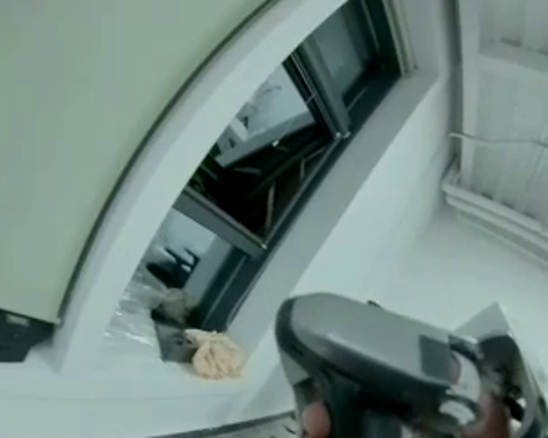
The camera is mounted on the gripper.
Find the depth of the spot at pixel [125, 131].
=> 70.2 centimetres
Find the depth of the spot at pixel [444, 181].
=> 218.2 centimetres
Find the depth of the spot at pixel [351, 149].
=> 144.5 centimetres
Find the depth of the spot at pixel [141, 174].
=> 69.5 centimetres
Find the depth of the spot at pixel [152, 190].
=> 67.1 centimetres
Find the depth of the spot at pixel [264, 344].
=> 122.5 centimetres
